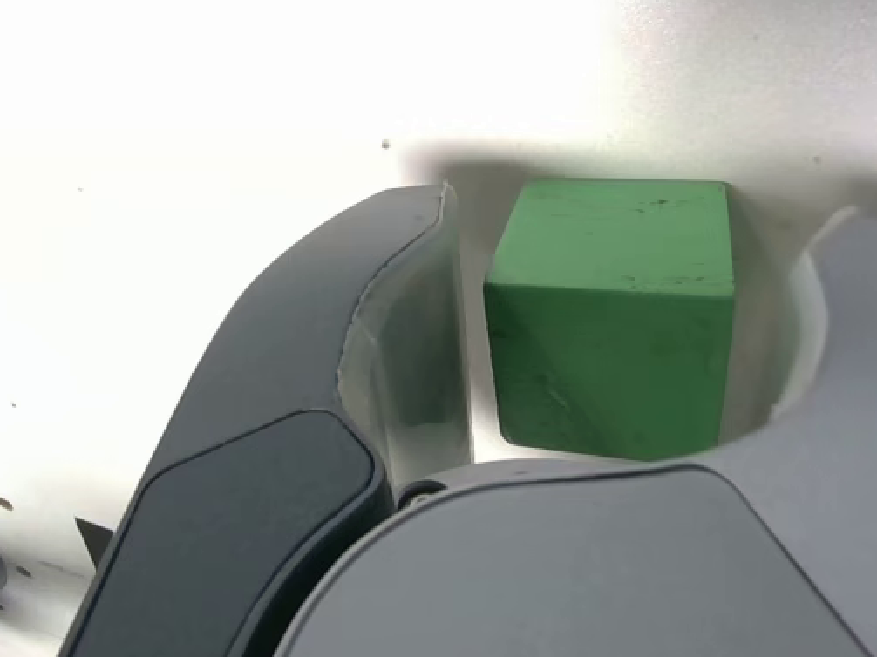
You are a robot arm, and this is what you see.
Set the gripper width for the green cube at (611, 279): how wide is it? -> It measures about 39 mm.
Need depth of the green cube at (611, 279) from the camera. -> Depth: 109 mm.
